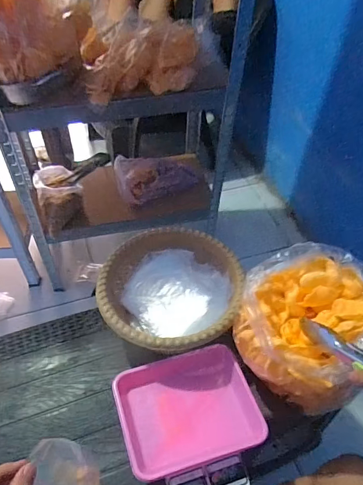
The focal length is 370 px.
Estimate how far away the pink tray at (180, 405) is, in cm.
63.9
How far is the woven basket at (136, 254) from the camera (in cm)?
72.6
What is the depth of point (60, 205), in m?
1.115
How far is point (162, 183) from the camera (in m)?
1.182
